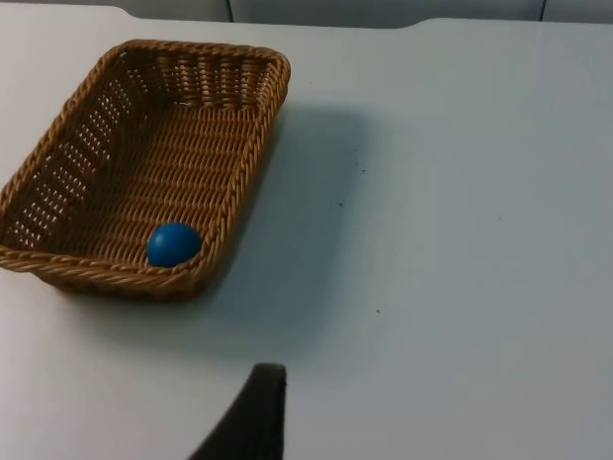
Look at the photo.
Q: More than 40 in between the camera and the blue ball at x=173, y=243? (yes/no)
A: no
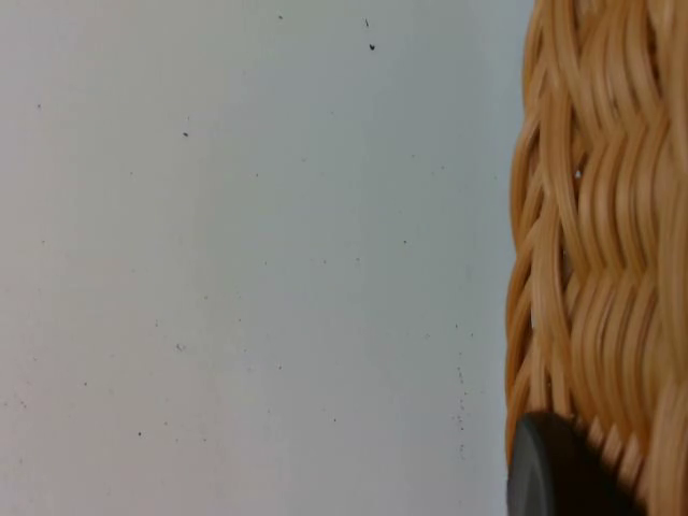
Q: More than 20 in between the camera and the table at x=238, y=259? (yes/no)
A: no
